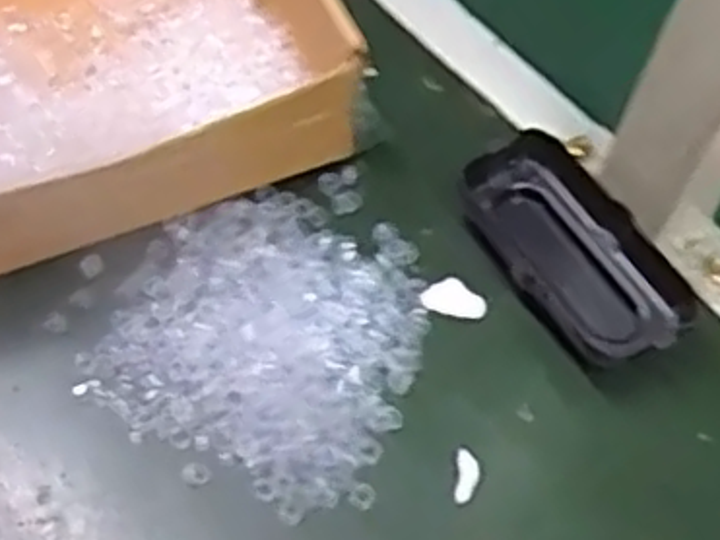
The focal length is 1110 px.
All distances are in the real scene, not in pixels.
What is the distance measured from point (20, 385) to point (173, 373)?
0.062 metres

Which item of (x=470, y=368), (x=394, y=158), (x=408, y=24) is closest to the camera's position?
(x=470, y=368)

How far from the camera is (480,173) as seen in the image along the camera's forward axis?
0.486 m

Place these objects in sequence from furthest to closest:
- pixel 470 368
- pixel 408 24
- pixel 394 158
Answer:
pixel 408 24
pixel 394 158
pixel 470 368

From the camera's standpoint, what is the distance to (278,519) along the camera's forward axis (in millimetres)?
418

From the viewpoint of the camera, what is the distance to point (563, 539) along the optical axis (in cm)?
42.7

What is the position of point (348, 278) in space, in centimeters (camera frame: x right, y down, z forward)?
(-0.5, 0.3, 46.0)

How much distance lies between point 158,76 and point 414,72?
0.129 meters

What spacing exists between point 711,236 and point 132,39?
0.283 meters

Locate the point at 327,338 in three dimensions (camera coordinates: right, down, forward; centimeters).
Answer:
(-1.4, 2.7, 43.9)

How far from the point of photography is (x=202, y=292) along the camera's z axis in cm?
44.5

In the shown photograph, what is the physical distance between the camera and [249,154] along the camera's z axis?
46.0 cm

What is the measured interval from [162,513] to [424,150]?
0.204m

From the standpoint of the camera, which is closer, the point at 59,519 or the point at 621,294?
the point at 59,519

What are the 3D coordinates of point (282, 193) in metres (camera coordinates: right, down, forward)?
(-0.035, -0.034, 0.488)

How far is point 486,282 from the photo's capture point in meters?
0.479

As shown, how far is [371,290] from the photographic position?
1.512 feet

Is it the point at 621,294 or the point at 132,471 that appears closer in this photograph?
the point at 132,471

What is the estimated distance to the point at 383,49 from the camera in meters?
0.562

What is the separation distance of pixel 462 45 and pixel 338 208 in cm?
12.0

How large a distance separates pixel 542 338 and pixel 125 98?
8.36 inches

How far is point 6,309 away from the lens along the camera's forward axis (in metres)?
0.457
